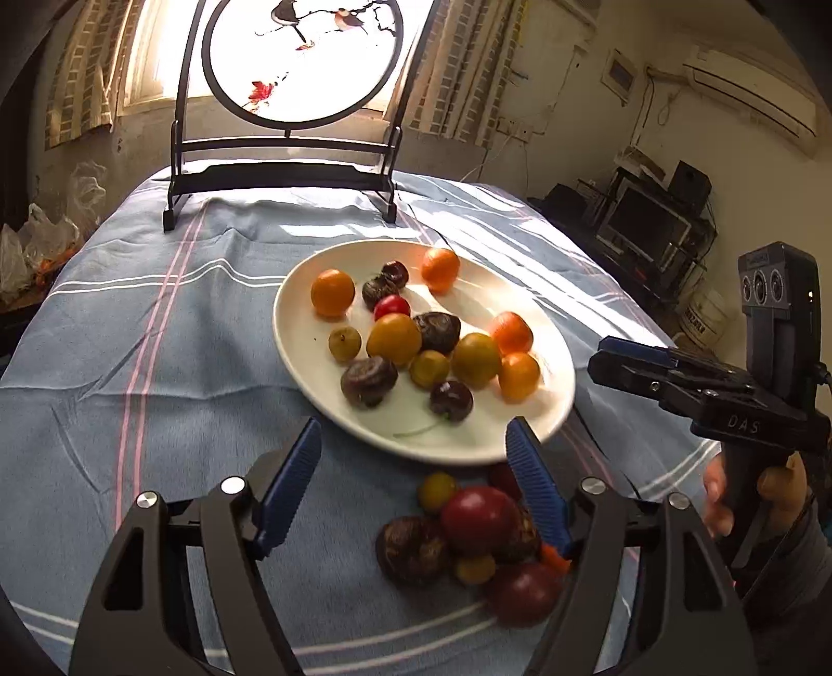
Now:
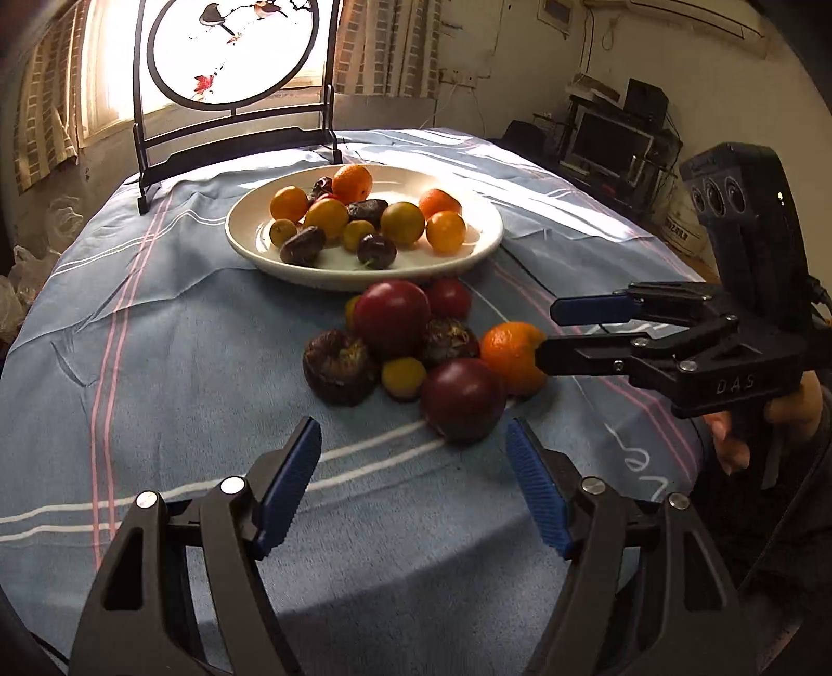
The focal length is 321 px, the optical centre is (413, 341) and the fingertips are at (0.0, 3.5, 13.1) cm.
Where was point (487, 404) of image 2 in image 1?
[547, 608]
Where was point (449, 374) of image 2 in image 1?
[522, 582]
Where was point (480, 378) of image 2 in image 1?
[546, 586]
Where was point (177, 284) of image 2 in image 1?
[207, 378]
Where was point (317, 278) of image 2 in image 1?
[390, 447]
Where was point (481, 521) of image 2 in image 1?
out of view
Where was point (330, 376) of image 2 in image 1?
[411, 576]
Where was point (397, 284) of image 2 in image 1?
[489, 496]
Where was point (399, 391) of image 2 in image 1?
[468, 582]
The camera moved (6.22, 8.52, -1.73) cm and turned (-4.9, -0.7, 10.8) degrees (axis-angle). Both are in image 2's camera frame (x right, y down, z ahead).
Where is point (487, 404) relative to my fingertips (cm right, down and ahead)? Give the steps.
Match in image 1: (547, 608)
Lens distortion: too large to triangulate
Depth by eye: about 13.6 cm
Right of the camera: about 3.3 cm
Down from the camera: about 2.8 cm
From the fingertips = (right, down, depth) - fingertips = (3.3, 2.8, 13.6) - (0.0, 3.5, 13.1) = (3.3, -0.7, 0.5) cm
Between the fingers? maybe
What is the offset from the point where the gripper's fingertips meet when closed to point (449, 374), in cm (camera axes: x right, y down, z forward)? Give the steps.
Match in image 1: (522, 582)
Lens distortion: too large to triangulate
Depth by eye: about 14.3 cm
Right of the camera = (x - centre x) * depth / focal length = (449 - 413) * 14.3 / 321 = 1.6 cm
Down from the camera = (y - centre y) * depth / focal length = (374 - 341) * 14.3 / 321 = 1.5 cm
From the fingertips = (right, down, depth) - fingertips = (1.6, 1.5, 14.3) - (0.0, 3.5, 13.1) = (1.6, -2.0, 1.2) cm
Between the fingers? no
